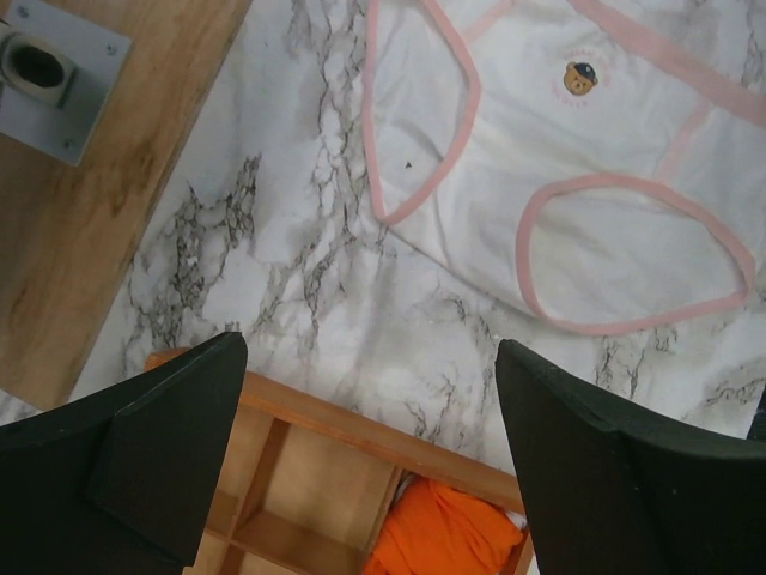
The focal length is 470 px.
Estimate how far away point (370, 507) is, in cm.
32.3
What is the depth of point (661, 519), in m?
0.06
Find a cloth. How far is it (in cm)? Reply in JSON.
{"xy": [439, 530], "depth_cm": 27.8}
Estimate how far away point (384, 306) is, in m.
0.33
